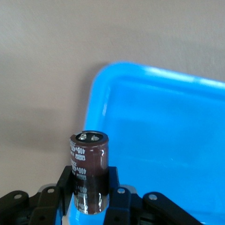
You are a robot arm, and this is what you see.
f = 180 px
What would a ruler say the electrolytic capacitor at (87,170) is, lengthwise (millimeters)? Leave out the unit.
66
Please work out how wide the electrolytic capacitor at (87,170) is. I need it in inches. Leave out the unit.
1.1
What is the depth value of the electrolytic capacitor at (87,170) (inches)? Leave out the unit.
5.3
